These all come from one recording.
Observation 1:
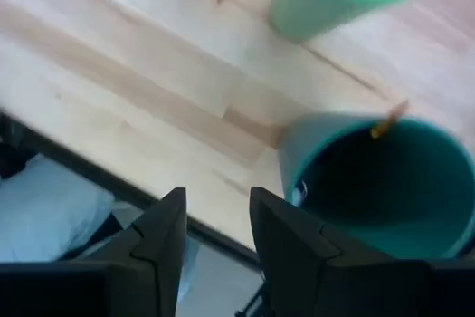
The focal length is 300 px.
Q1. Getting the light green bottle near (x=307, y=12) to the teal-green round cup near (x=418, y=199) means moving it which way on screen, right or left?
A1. Right.

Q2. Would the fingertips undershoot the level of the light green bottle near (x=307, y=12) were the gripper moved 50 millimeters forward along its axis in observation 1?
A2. Yes.

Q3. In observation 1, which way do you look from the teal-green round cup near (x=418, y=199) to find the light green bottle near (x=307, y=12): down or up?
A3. Up.

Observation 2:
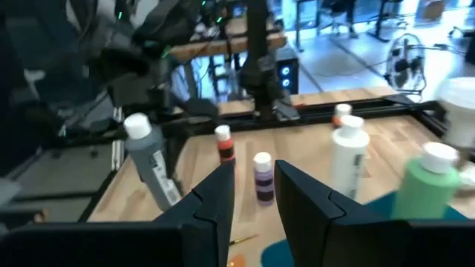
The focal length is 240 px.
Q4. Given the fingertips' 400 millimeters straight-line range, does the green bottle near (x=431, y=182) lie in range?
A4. Yes.

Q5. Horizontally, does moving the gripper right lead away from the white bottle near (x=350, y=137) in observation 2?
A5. No.

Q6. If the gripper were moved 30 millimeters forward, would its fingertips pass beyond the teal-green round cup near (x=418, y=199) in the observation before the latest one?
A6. No.

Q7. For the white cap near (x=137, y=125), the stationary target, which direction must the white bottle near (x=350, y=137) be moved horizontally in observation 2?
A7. Left.

